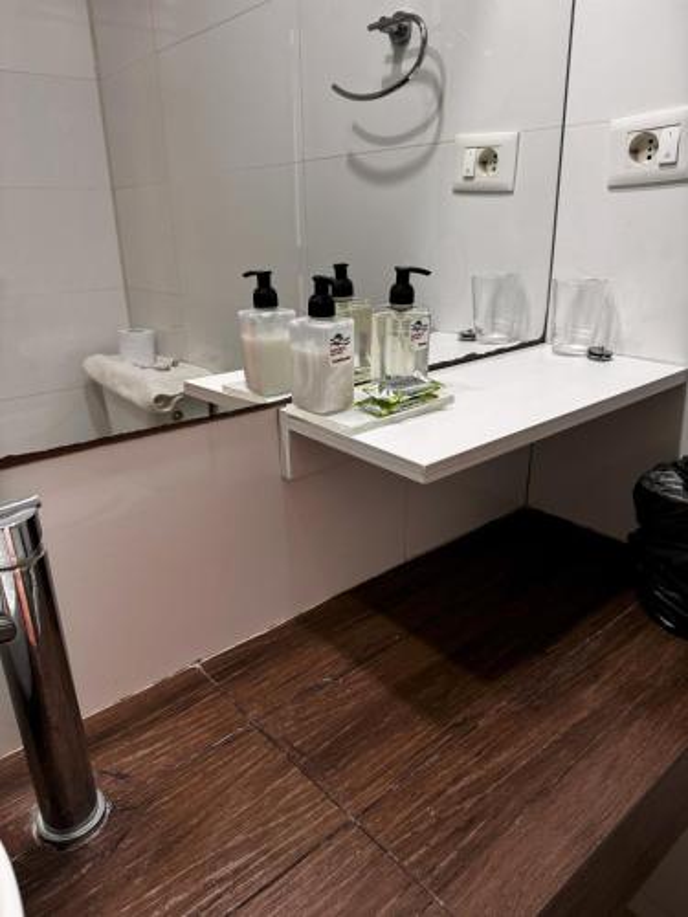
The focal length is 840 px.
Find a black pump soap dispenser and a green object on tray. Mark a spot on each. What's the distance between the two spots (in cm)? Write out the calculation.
Black pump soap dispenser: pixel (323, 354), depth ≈ 92.7 cm
Green object on tray: pixel (397, 398), depth ≈ 96.7 cm
Difference in the image plane ≈ 9.5 cm
Depth difference = 96.7 - 92.7 = 4.0 cm
Straight-line distance = √(difference in the image plane² + depth difference²) = √(9.5² + 4.0²) = 10.3 cm
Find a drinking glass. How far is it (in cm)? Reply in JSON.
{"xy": [582, 316], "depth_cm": 125.2}
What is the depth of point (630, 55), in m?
1.122
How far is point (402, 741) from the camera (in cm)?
92.1
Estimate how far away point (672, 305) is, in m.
1.144
